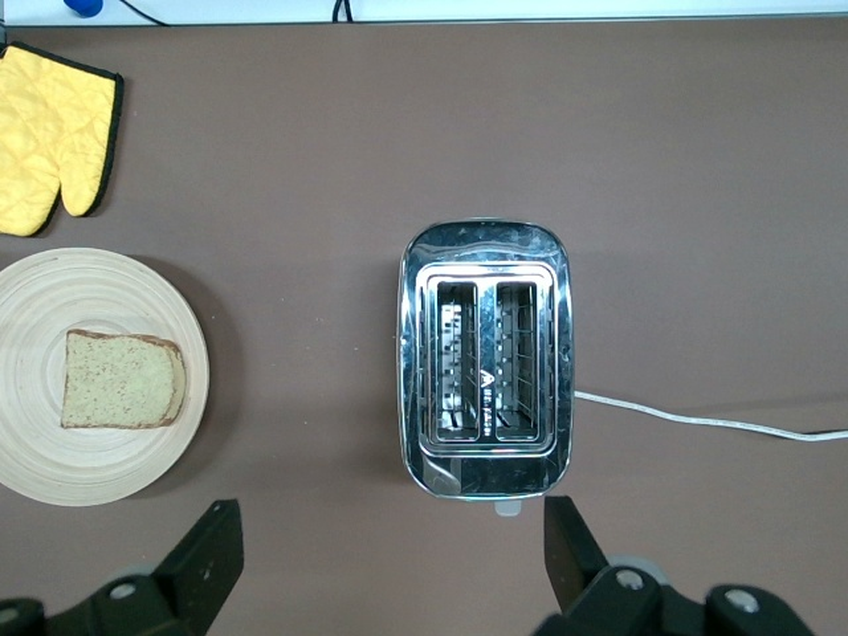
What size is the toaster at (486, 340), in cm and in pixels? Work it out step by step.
True size ≈ 24.5 cm
Opposite edges: (486, 220), (486, 498)
Size in the image = 498 - 220 = 278 px
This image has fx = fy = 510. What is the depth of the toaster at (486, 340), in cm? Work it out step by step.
Depth = focal length × true size / size in the image = 510 × 24.5 / 278 = 44.9 cm
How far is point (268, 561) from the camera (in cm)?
63.1
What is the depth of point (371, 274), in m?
0.635
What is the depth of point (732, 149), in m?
0.633
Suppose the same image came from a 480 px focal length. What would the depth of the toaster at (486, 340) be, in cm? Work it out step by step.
Depth = focal length × true size / size in the image = 480 × 24.5 / 278 = 42.3 cm
